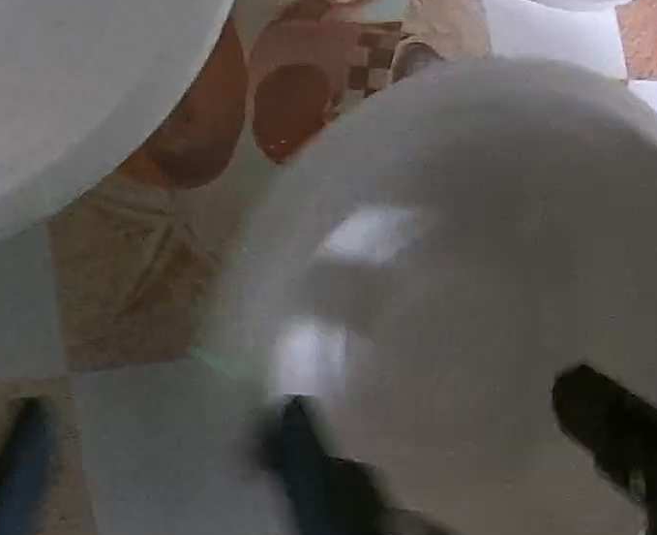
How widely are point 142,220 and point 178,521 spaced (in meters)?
0.08

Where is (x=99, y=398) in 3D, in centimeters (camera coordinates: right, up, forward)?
(-5.2, -3.1, 12.7)

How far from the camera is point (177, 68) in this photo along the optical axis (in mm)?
84

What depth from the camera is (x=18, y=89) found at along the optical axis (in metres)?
0.11

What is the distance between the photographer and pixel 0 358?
0.12 m

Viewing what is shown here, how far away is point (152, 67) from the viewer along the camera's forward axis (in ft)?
0.28

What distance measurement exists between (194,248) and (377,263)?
4.3cm

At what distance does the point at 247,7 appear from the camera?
0.13m

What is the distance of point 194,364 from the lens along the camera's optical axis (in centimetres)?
13.5

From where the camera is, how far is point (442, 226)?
5.58 inches

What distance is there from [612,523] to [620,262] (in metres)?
0.06

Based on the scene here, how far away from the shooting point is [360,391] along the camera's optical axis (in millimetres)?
146

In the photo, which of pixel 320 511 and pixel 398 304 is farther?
pixel 398 304

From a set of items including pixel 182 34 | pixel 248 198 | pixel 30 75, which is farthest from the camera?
pixel 248 198

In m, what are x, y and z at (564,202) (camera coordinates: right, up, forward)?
(0.058, 0.015, 0.136)

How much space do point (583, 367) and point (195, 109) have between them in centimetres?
10.5

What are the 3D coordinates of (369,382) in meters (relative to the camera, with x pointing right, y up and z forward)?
(0.011, -0.028, 0.146)

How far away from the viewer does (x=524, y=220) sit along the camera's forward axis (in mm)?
142

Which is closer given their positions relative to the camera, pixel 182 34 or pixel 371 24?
pixel 182 34

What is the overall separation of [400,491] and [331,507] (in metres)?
0.07

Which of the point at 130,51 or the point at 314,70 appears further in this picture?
the point at 314,70

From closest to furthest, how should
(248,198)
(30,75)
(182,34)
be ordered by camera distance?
1. (182,34)
2. (30,75)
3. (248,198)

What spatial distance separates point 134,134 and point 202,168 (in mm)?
48
